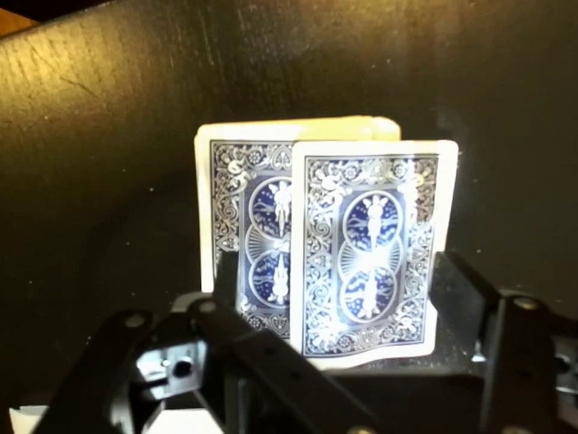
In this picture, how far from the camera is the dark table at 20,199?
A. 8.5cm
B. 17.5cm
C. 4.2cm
B
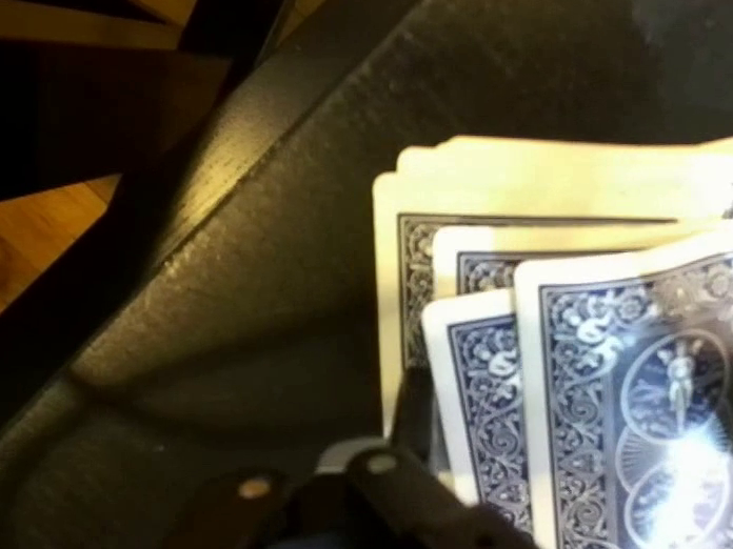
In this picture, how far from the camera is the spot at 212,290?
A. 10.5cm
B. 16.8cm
B
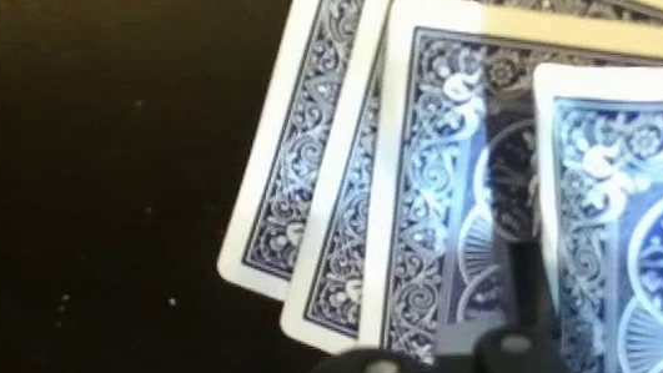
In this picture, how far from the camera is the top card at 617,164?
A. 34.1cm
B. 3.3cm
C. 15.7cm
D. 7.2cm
C
